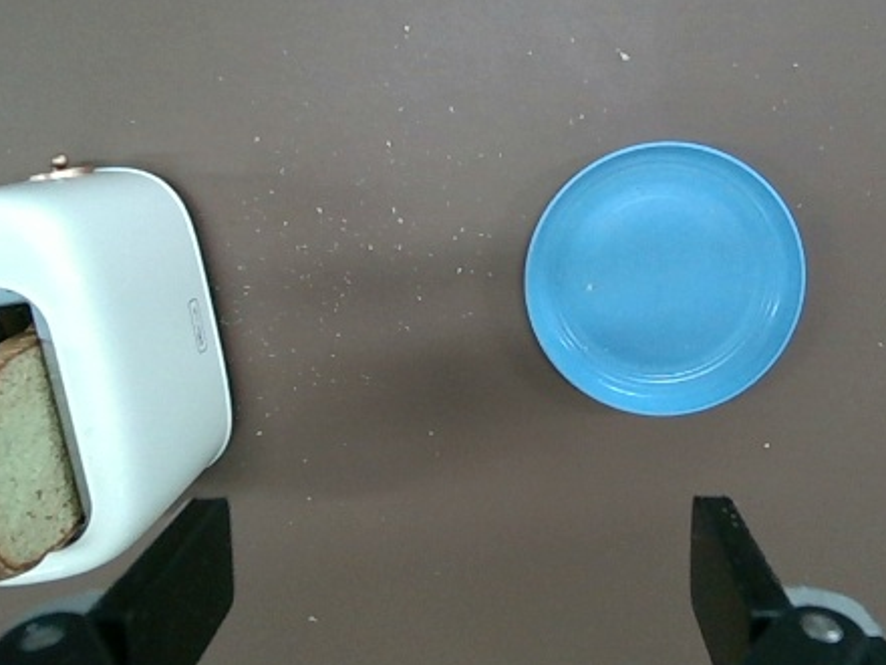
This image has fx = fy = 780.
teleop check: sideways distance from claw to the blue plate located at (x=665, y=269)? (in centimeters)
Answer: 11.9 cm right
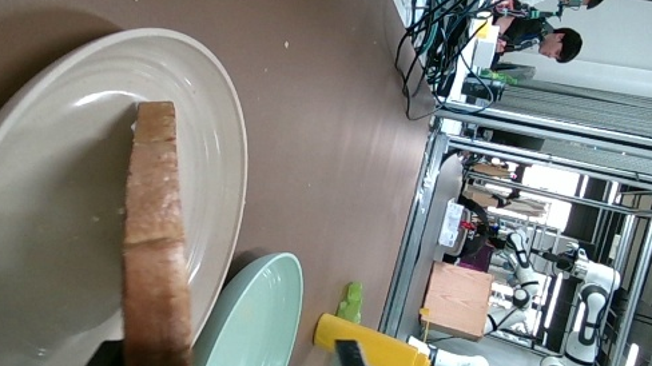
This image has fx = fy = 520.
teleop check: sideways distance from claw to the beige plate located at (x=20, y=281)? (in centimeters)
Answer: 8.6 cm left
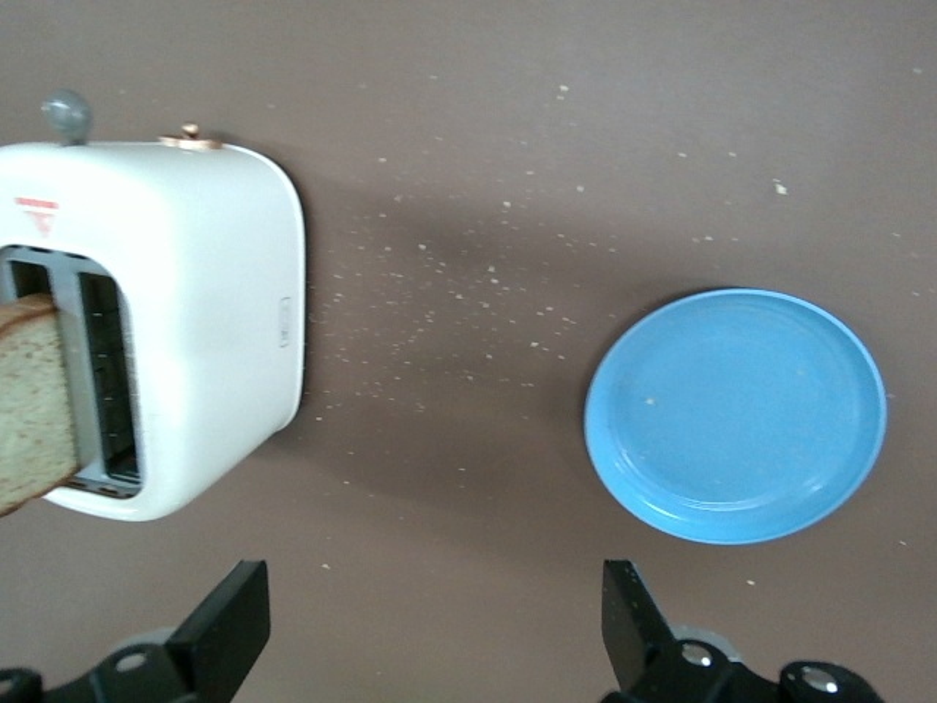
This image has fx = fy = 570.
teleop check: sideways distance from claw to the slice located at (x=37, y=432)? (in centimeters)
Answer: 23.3 cm left
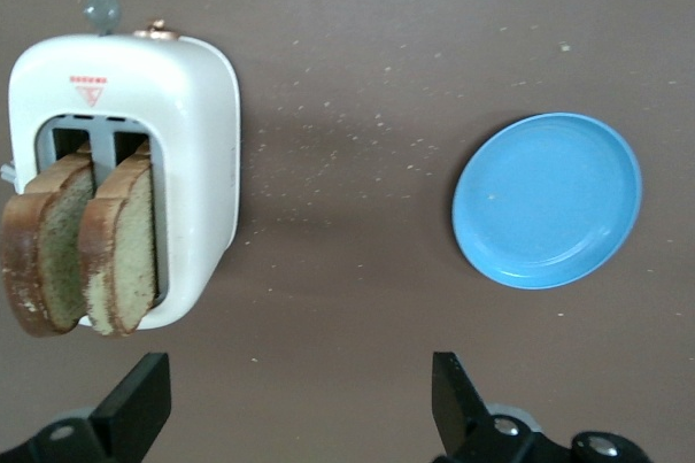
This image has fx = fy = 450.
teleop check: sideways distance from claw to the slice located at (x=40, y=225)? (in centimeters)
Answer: 15.6 cm left
